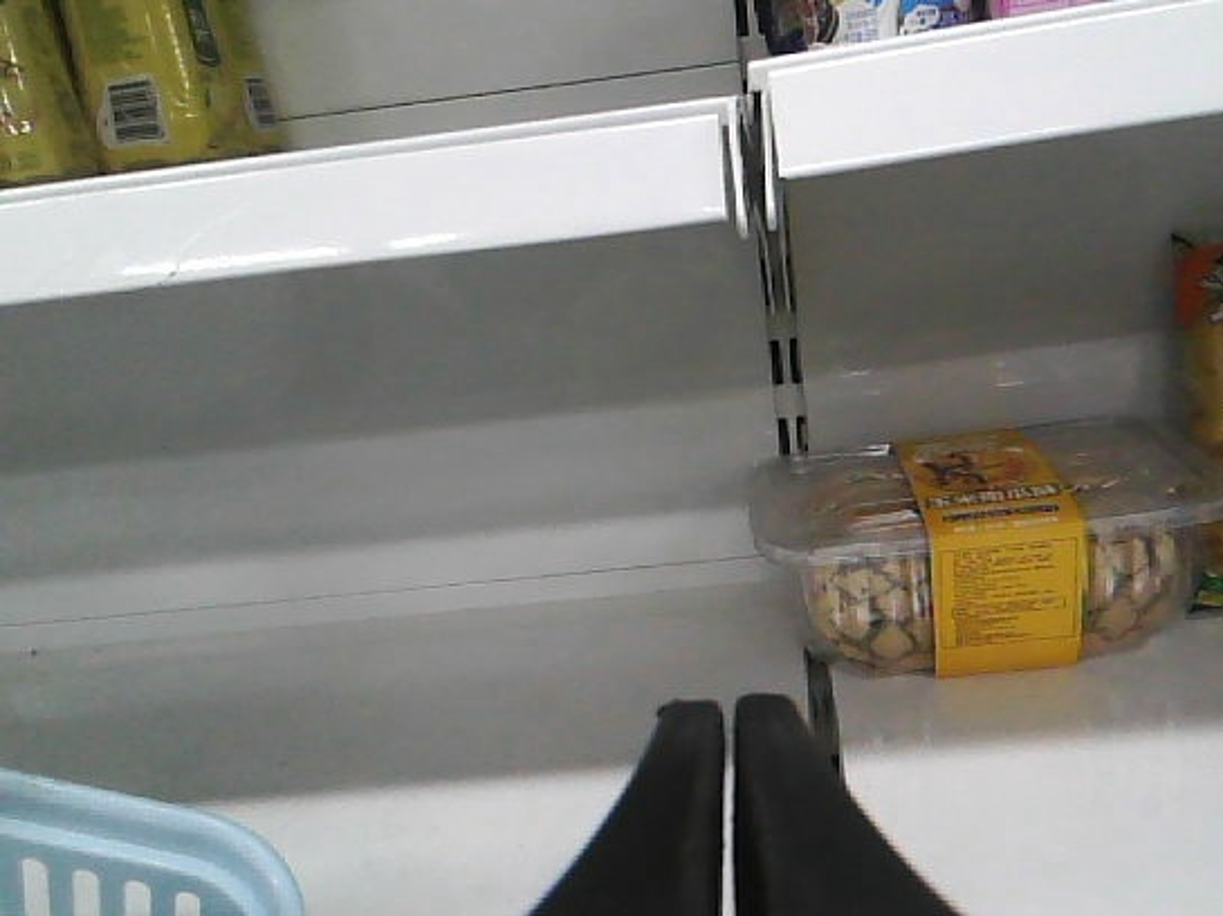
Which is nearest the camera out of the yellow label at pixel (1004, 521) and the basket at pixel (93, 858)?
the basket
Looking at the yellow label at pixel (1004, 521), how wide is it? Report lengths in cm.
about 7.2 centimetres
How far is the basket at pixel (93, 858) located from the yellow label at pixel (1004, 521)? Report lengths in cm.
about 39.3 centimetres
